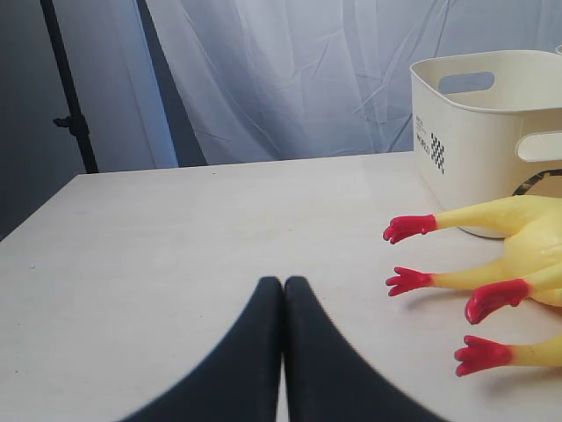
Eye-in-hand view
Taking 20 cm as the threshold, is the surface at column 450, row 294 beyond it from the camera? Format: JSON

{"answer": true}

How far from the surface at column 320, row 392 is the surface at column 349, row 154 (centimeters)? Format: JSON

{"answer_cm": 81.6}

Tell me the distance from the viewpoint to the surface at column 533, row 199. Use centimeters. Format: JSON

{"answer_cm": 35.4}

Please verify whether the lens is less than 3.6 cm from the surface at column 320, row 392. Format: JSON

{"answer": false}

